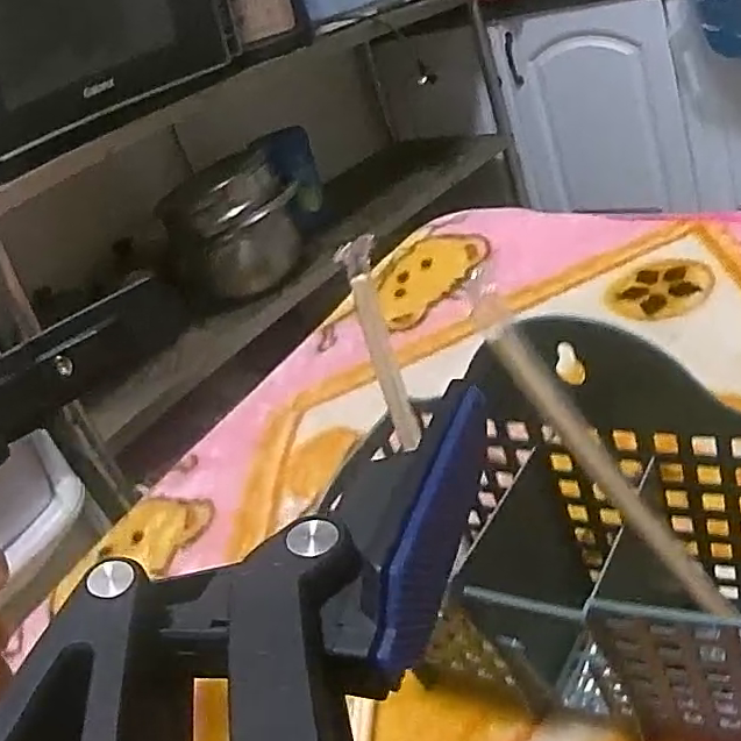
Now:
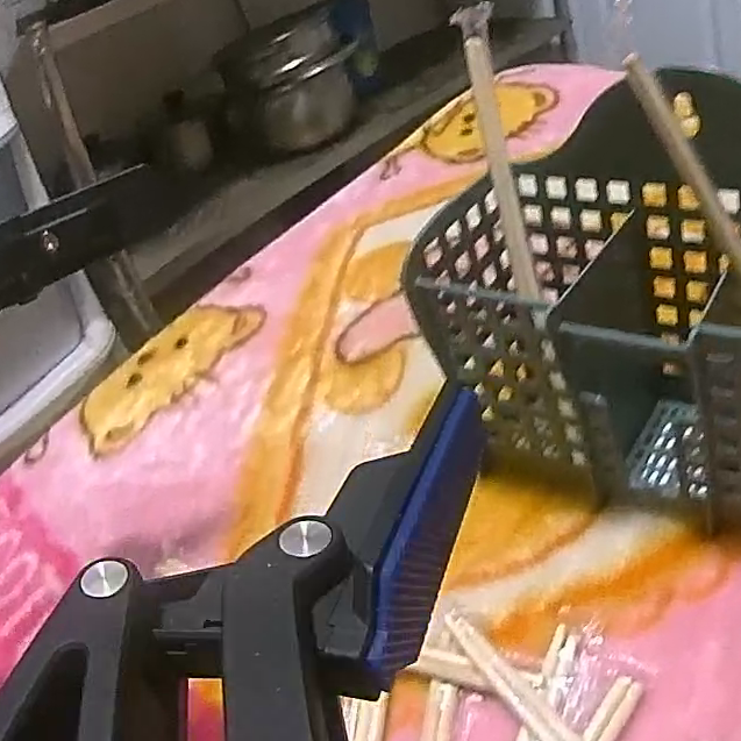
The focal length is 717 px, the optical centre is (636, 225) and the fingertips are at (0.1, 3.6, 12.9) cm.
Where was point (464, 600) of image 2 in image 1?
out of view
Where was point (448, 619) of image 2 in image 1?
out of view
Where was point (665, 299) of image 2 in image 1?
[580, 522]
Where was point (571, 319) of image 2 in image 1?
[477, 579]
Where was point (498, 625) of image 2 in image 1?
out of view
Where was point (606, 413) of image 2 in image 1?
[524, 654]
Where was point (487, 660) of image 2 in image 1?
out of view
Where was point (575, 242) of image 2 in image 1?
[486, 472]
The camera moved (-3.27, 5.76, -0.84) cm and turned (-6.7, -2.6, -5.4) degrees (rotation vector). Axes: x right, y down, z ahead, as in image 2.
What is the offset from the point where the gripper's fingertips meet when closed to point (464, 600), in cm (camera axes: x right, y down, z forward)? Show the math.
In image 1: out of view, so can't triangulate
Estimated depth ≈ 24.8 cm
Right of the camera ≈ -6.8 cm
Down from the camera ≈ 14.8 cm
Offset = (right, down, depth) − fingertips = (-6.8, 14.8, 24.8) − (0.1, 3.6, 12.9) = (-6.9, 11.2, 11.9) cm
Is that point where the fingertips would close? no
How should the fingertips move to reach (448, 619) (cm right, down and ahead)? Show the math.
In image 1: out of view, so can't triangulate
Estimated depth ≈ 22.4 cm
Right of the camera ≈ -6.8 cm
Down from the camera ≈ 14.2 cm
Offset = (right, down, depth) − fingertips = (-6.8, 14.2, 22.4) − (0.1, 3.6, 12.9) = (-6.9, 10.6, 9.5) cm
Is that point where the fingertips would close? no
